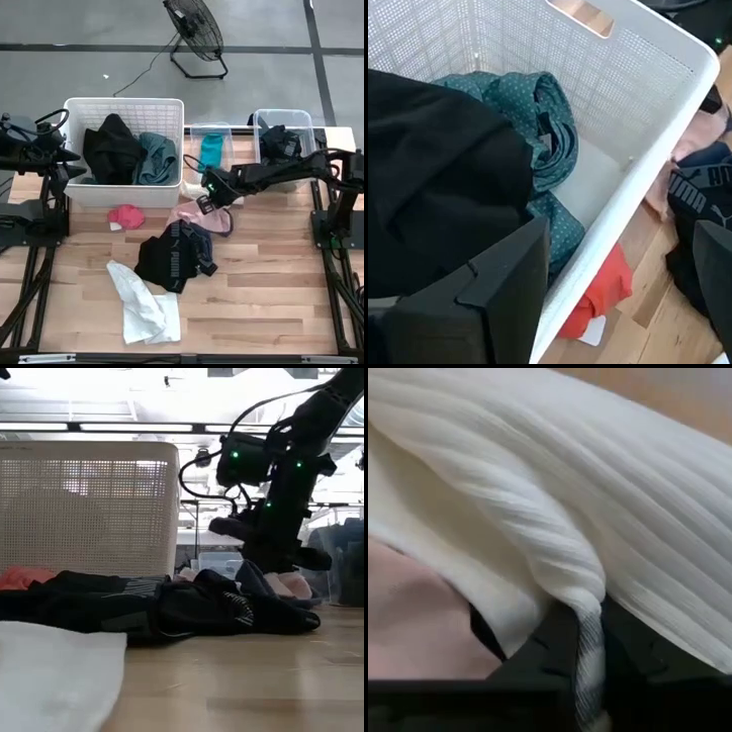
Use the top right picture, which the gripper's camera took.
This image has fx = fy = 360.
**Question:** Tell the distance of the fingers tips to the teal cloth at (526, 120). Report lengths in meters.
**Answer:** About 0.356 meters

**Question:** Is the separation between the black cloth at (375, 166) and the tool tip below 0.1 meters?
**Answer:** Nope

